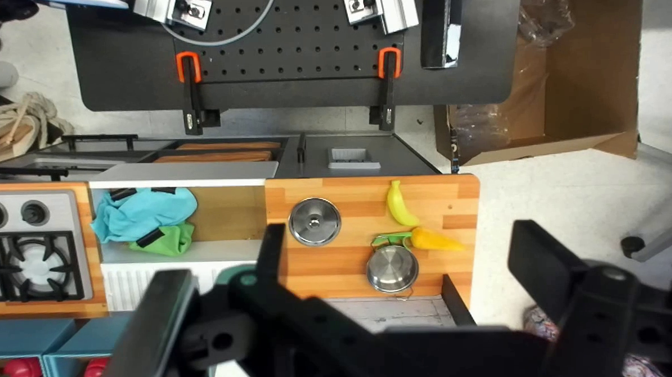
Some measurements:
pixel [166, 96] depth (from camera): 22.4 in
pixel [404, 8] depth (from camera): 19.4 in
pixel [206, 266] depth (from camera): 31.2 in
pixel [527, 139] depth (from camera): 48.4 in
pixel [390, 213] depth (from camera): 28.9 in
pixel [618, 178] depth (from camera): 52.0 in
